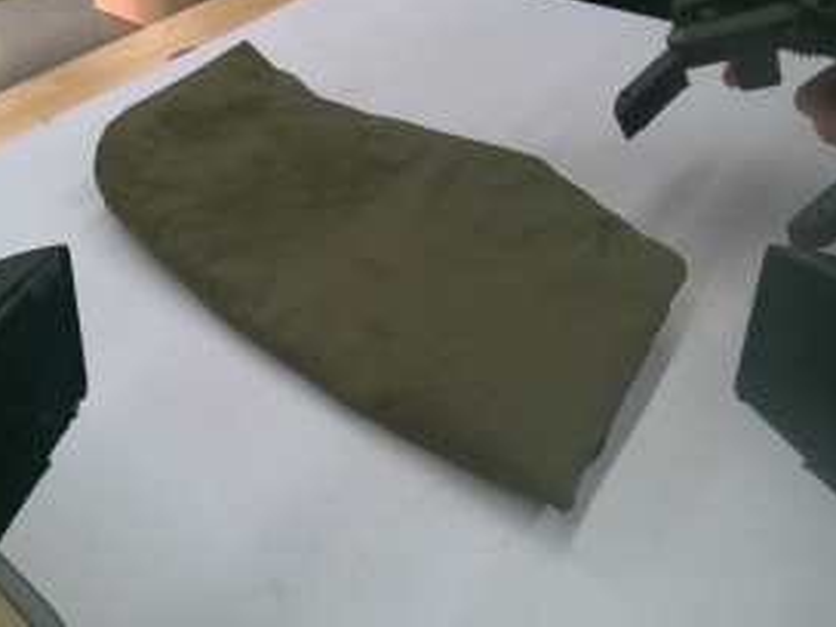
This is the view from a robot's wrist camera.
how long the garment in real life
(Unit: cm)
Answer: 26.8 cm
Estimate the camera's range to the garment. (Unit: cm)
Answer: 30.3 cm
